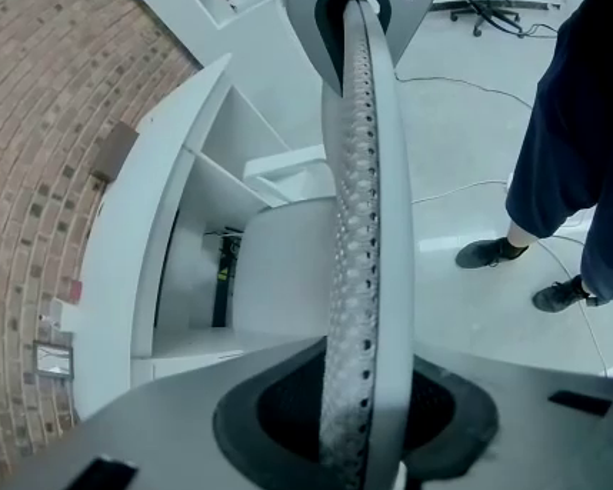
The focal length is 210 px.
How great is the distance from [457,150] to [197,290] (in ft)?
4.555

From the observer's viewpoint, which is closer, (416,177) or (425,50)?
(416,177)

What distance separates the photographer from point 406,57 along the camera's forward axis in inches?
42.30

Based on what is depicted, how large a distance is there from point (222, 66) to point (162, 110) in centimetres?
29.6

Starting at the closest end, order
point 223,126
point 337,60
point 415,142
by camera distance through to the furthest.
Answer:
point 337,60 < point 223,126 < point 415,142

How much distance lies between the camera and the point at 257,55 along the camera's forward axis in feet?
3.127

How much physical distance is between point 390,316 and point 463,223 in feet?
2.897

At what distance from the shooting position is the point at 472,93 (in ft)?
2.633

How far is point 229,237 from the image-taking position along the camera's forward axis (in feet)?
3.878

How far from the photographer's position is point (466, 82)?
2.729 ft

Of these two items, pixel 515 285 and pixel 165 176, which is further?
pixel 515 285

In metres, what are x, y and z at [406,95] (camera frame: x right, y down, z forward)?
(0.552, -0.875, 0.991)

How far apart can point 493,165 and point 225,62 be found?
110.9cm

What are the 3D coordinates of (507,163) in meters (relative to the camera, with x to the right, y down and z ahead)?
(0.873, -0.357, 0.657)

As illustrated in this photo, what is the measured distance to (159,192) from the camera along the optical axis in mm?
411

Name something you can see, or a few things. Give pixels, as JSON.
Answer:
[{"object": "perforated backrest", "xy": [357, 199]}]

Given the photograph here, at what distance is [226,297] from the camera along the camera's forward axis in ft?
3.850

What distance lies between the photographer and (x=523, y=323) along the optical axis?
0.512 metres
